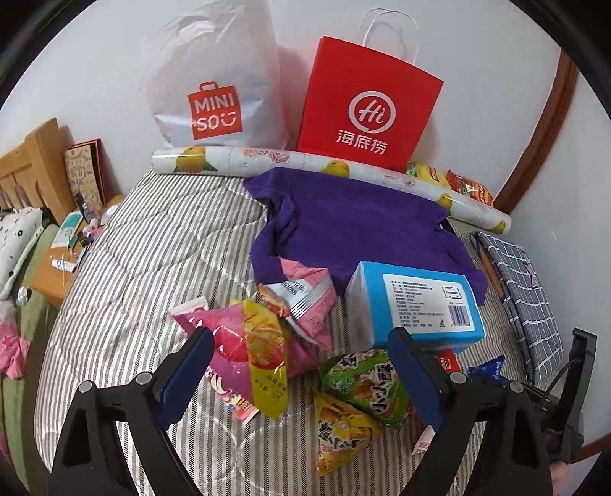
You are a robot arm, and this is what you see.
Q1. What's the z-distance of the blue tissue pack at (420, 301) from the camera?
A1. 20.6cm

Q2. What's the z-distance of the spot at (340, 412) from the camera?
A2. 14.1cm

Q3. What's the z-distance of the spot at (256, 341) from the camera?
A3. 15.5cm

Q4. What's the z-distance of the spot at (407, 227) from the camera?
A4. 37.8cm

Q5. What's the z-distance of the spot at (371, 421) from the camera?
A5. 13.8cm

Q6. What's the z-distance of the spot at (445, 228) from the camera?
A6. 38.0cm

